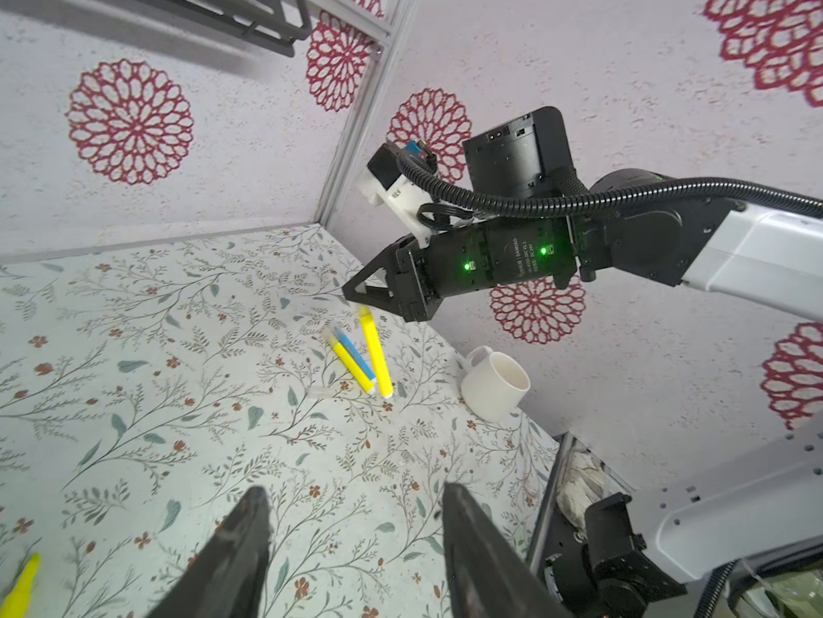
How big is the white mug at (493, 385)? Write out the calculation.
Physical span ≈ 13.2 cm
Edge pixels: (465, 357), (515, 407)
Span in the image = sqrt((515 - 465)^2 + (407 - 357)^2) = 71 px
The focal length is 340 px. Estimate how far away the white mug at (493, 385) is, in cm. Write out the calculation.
Depth = focal length * physical span / span in the image = 340 * 13.2 / 71 = 63.2 cm
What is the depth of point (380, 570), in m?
0.371
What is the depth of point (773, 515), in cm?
28.6
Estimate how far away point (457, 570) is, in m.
0.076
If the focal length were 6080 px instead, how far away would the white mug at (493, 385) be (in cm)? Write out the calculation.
Depth = focal length * physical span / span in the image = 6080 * 13.2 / 71 = 1130.4 cm
